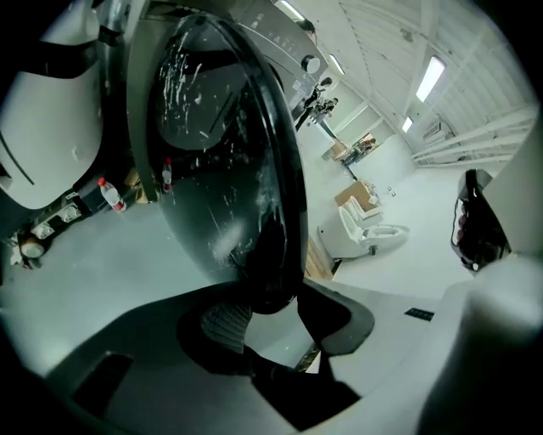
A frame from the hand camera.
Input: what depth is pixel (341, 219) at
In m, please.
Output: 1.39
Input: Of pixel (334, 265) and pixel (344, 115), is the latter farther from the camera? (yes/no)
Output: Yes.
Input: Who's closer to the camera, pixel (312, 122) or pixel (344, 269)?
Output: pixel (344, 269)
Input: Which has more distance from the camera: pixel (357, 223) or pixel (345, 194)?
Output: pixel (345, 194)
